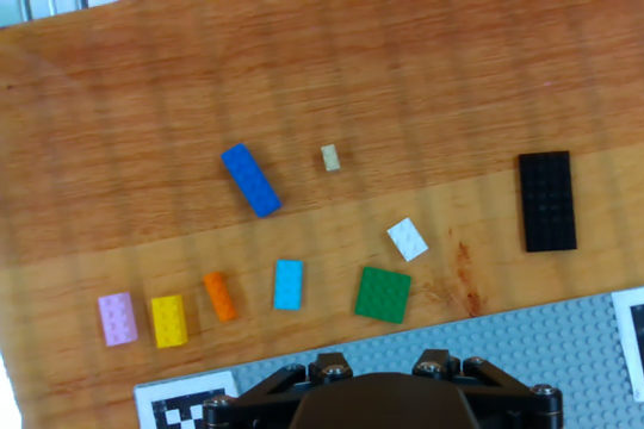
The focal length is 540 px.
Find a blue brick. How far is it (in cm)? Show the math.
Position in the image: (245, 171)
Endpoints: (231, 149), (271, 213)
Apparent size = √((271 - 231)² + (213 - 149)²) = 75 px
Actual size ≈ 4.8 cm
Depth = focal length × actual size / apparent size = 540 × 4.8 / 75 = 34.6 cm
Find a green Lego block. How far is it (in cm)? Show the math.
Position in the image: (385, 285)
Endpoints: (358, 290), (405, 300)
Apparent size = √((405 - 358)² + (300 - 290)²) = 48 px
Actual size ≈ 3.1 cm
Depth = focal length × actual size / apparent size = 540 × 3.1 / 48 = 34.9 cm
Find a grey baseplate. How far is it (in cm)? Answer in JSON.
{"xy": [552, 343], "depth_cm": 34.0}
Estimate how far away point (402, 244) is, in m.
0.338
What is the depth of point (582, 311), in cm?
34.2
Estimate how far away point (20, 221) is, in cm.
35.8
